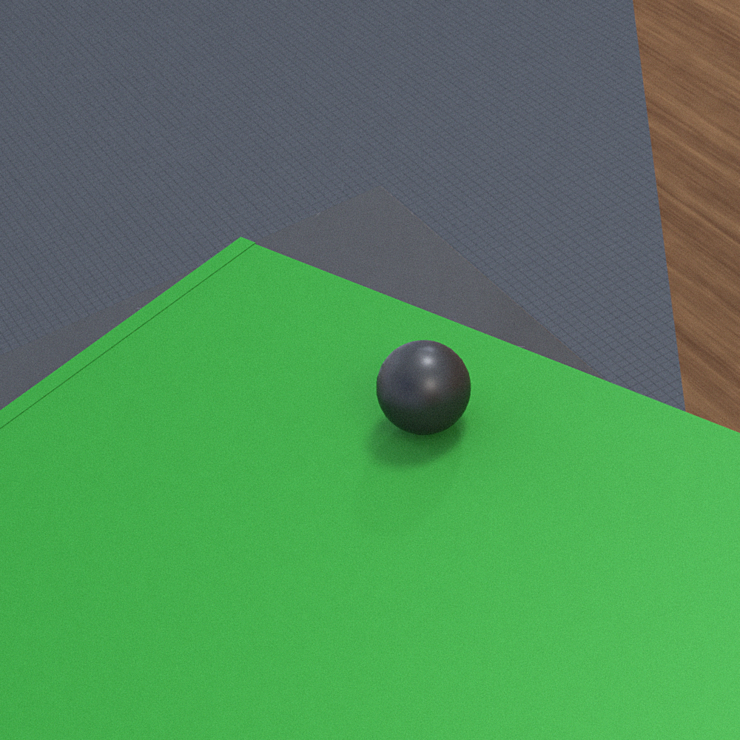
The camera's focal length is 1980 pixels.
Q: Going by depth from the camera, is pixel (x=425, y=214) the nearer one relative to the ball near (x=423, y=387)?
(A) Yes
(B) No
A: B
Q: Depth check: is pixel (x=345, y=73) in front of pixel (x=142, y=620) from the camera's point of view?
(A) Yes
(B) No
A: B
Q: What's the depth of pixel (x=4, y=23) in this frame?
(A) 1.92 m
(B) 3.79 m
(C) 7.48 m
A: B
Q: Give the 3D distance separating pixel (x=715, y=193) and pixel (x=658, y=43).
(A) 0.23 m
(B) 0.43 m
(C) 0.06 m
(D) 0.12 m
A: D
Q: Range to pixel (x=692, y=724)?
(A) 0.37 m
(B) 0.68 m
A: B
Q: Give me the depth of pixel (x=658, y=43).
(A) 2.60 m
(B) 1.48 m
A: B
Q: Is pixel (x=715, y=193) out past 1 m from the camera?
(A) No
(B) Yes
A: B
